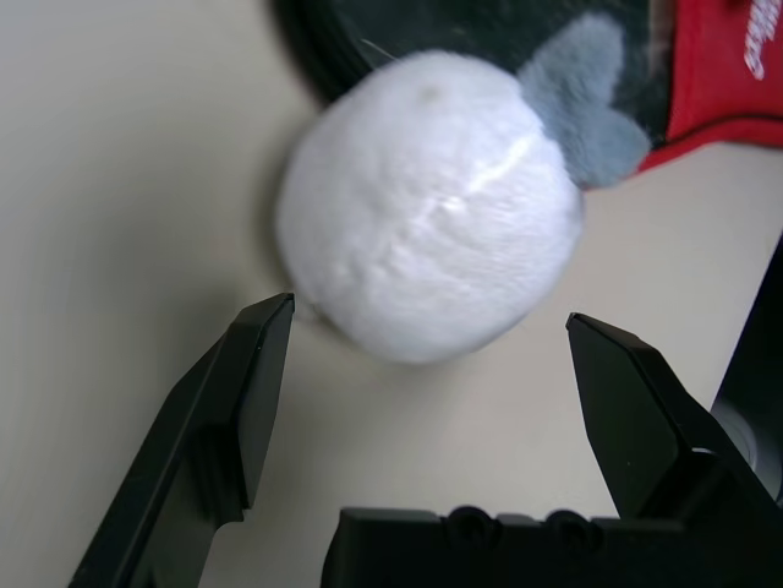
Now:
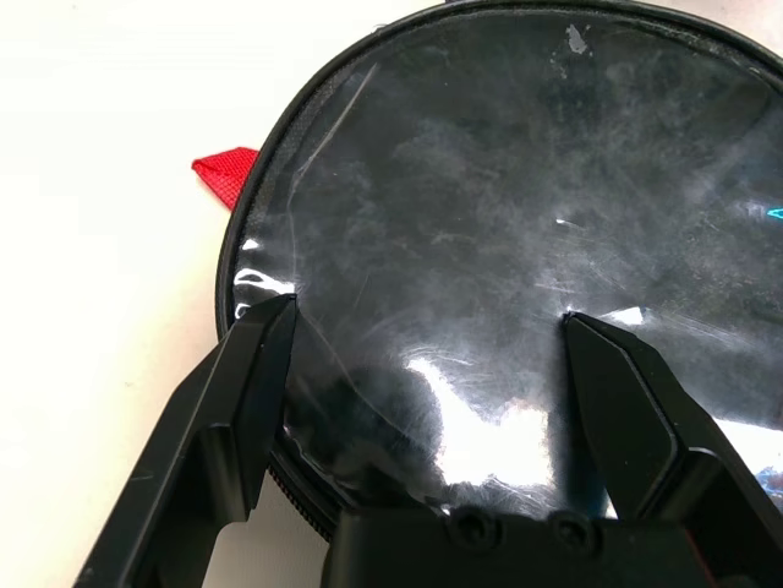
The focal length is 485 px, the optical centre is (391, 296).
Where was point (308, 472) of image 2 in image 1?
moved
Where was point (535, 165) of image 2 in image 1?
out of view
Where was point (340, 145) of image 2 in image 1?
out of view
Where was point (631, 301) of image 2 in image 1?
out of view
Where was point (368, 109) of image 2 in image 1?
out of view
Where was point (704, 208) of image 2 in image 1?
out of view
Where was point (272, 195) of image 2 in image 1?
out of view
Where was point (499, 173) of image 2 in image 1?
out of view
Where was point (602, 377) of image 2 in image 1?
on the gripper
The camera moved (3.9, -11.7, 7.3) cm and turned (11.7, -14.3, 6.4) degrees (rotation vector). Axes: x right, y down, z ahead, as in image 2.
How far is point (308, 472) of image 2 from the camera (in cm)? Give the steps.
Match in image 1: it moved, so can't triangulate
Estimated depth: about 11.1 cm
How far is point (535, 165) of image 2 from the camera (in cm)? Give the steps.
Match in image 1: out of view, so can't triangulate
Estimated depth: about 14.0 cm
